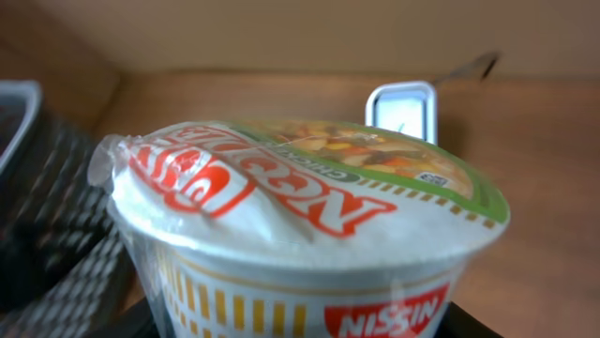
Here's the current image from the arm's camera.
[request] From the surface at x=272, y=88, how far is the surface at x=575, y=226?
(1) 40.1 inches
(2) 20.7 inches
[reply] (2) 20.7 inches
[request] Order the surface at x=575, y=226 and the surface at x=195, y=59 by distance to the camera: which is closest?
(1) the surface at x=195, y=59
(2) the surface at x=575, y=226
[reply] (2) the surface at x=575, y=226
[request] How far do you reckon the surface at x=454, y=26 is from the surface at x=590, y=145?
(1) 4.2 inches
(2) 2.0 inches
(3) 19.5 inches
(4) 9.1 inches
[reply] (4) 9.1 inches
[request] Which object has the greater depth, the surface at x=454, y=26 or the surface at x=33, y=322?
(1) the surface at x=33, y=322
(2) the surface at x=454, y=26
[reply] (1) the surface at x=33, y=322
[request] Is the surface at x=272, y=88 more remote from the camera than the surface at x=590, y=145?
(1) Yes
(2) No
[reply] (1) Yes
[request] Depth estimate for the surface at x=68, y=156, please.
(1) 18.1 inches
(2) 12.7 inches
[reply] (1) 18.1 inches
[request] Give me the direct distance from the surface at x=33, y=322 to the surface at x=195, y=59.
(1) 22.6 inches
(2) 32.1 inches
[reply] (1) 22.6 inches
